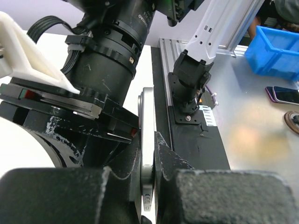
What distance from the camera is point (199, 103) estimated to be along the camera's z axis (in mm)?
534

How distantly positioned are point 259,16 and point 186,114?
1888 mm

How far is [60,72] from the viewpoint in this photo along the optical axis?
3.83 inches

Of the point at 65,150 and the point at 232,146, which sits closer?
the point at 65,150

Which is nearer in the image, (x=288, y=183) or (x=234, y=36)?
(x=288, y=183)

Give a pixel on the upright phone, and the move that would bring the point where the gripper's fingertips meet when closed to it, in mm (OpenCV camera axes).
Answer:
(146,109), offset (-1, -20, -36)

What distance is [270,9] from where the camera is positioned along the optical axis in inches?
66.08

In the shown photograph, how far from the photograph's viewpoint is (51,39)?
1.974 ft

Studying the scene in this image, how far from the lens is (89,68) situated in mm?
129

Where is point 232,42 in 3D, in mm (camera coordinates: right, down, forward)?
(326, -289, 721)

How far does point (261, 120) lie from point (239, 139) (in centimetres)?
12.4

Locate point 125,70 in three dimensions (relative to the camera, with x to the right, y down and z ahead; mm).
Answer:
(-19, -35, 143)

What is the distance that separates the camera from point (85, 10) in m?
0.137

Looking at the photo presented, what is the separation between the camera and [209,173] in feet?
0.110

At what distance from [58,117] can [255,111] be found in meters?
0.589

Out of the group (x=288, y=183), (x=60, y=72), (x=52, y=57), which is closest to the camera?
(x=60, y=72)

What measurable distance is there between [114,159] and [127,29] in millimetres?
102

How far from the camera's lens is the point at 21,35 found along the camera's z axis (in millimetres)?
78
